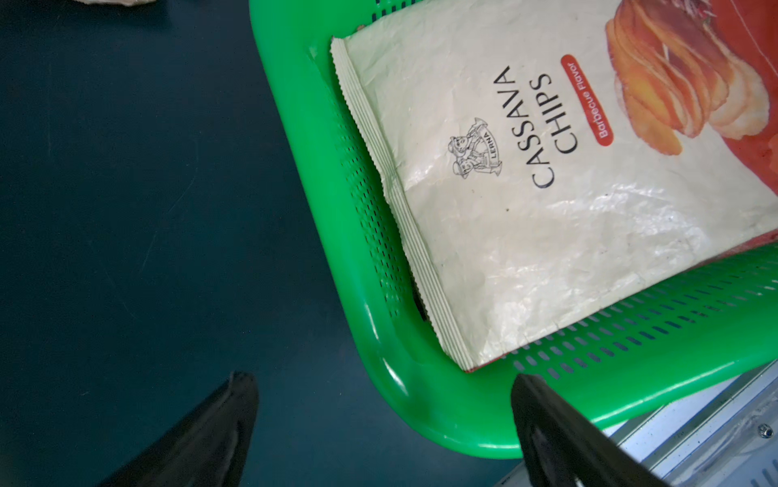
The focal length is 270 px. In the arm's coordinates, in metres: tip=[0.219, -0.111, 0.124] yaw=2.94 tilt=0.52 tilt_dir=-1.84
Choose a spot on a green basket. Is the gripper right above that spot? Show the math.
Green basket: at (693, 330)
Going straight down, the gripper lands at: (383, 366)
Gap right in the image ≈ 0.147 m
Gap up in the image ≈ 0.010 m
Image right, in the arm's axes = (cos(yaw), sin(yaw)) = (cos(2.94), sin(2.94)) = (-0.980, 0.200)
Image up, in the arm's axes = (-sin(yaw), cos(yaw)) = (-0.200, -0.980)
Move = gap right * image right + gap up * image up = 0.147 * (-0.980, 0.200) + 0.010 * (-0.200, -0.980) = (-0.146, 0.020) m
Goal = tip + move = (0.219, -0.111) + (-0.146, 0.020) = (0.073, -0.091) m
Distance to move = sqrt((-0.146)^2 + 0.020^2) = 0.147 m
Lined up (within 0.02 m)? 0.147 >= 0.02, so no
